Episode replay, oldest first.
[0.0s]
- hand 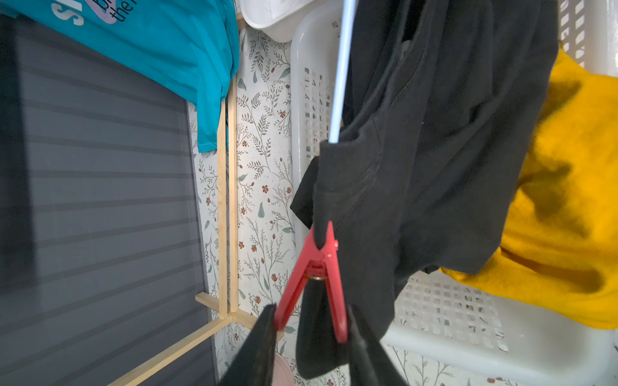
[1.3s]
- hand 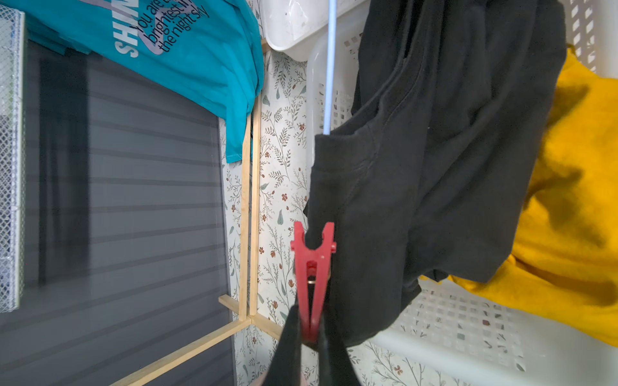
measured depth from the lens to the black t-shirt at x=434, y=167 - 0.185 m
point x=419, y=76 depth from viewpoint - 0.168 m
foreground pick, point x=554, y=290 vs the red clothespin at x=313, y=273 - the red clothespin at x=313, y=273
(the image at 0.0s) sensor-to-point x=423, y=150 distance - 0.185 m
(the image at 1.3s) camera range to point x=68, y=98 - 0.422 m
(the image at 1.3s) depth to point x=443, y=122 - 0.179 m
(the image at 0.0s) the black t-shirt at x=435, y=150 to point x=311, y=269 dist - 0.149 m
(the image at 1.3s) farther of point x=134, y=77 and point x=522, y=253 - point x=134, y=77
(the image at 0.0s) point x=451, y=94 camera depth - 0.168 m
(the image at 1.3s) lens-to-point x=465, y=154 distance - 0.182 m
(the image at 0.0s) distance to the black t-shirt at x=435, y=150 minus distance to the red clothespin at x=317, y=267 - 0.085 m
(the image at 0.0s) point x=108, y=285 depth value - 0.432 m
